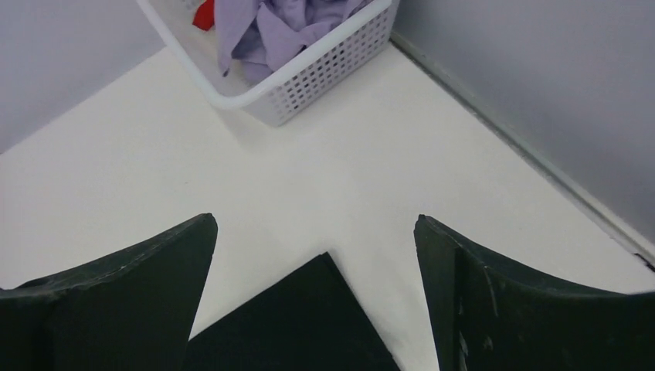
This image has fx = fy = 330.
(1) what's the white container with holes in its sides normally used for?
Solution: Holding laundry or household items
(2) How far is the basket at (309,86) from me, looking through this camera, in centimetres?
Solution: Roughly 38.1 cm from the viewpoint.
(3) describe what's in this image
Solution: A wrist or gripper camera view of a white surface with a folded black cloth between two dark gripper fingers and a white perforated basket holding purple fabric at the top.
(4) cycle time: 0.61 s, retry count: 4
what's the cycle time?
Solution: 0.61 s
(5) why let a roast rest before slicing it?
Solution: Resting lets the juices redistribute so the meat stays moist when it's cut.
